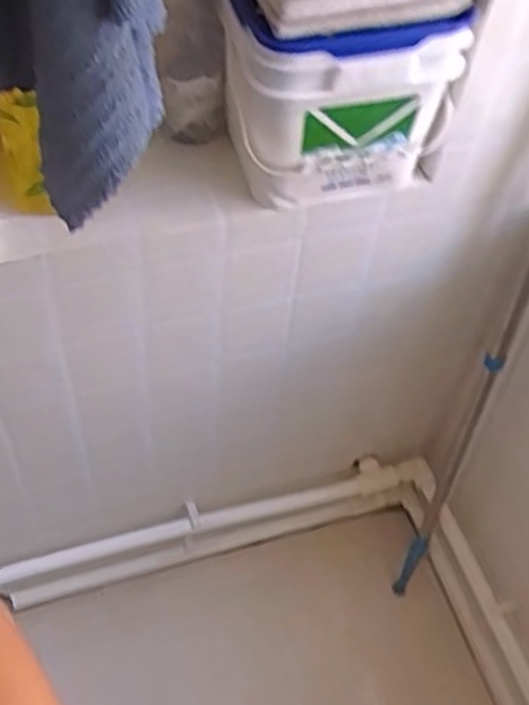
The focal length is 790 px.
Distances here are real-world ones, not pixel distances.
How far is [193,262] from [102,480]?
0.443 m

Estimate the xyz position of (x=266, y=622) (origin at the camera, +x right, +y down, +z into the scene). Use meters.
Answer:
(-0.003, 0.432, 1.364)

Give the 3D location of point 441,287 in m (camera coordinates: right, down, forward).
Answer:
(0.222, -0.088, 1.017)

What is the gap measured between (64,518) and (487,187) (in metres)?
0.734

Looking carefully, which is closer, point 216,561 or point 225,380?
point 225,380

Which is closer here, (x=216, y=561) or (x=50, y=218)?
(x=50, y=218)

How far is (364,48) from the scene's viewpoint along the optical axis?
25.40 inches

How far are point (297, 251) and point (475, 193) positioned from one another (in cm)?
20.5

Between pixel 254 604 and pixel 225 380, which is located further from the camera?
pixel 254 604

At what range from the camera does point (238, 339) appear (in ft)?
3.126

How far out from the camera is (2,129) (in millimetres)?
652

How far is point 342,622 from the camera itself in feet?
4.615

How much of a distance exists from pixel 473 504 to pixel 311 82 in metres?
0.792

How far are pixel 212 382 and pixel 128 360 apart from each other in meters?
0.139

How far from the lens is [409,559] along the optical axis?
1.454 metres

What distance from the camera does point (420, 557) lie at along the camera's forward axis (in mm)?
1421

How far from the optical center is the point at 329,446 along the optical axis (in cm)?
126.7

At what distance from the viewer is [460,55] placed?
0.667 m

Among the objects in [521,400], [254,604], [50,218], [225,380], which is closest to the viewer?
[50,218]

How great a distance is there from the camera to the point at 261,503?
1265mm

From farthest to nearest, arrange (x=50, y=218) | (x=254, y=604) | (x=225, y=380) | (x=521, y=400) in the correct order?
(x=254, y=604)
(x=521, y=400)
(x=225, y=380)
(x=50, y=218)

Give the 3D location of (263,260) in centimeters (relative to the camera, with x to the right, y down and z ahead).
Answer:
(-0.2, -10.2, 84.0)

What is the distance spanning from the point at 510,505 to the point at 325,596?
385 millimetres
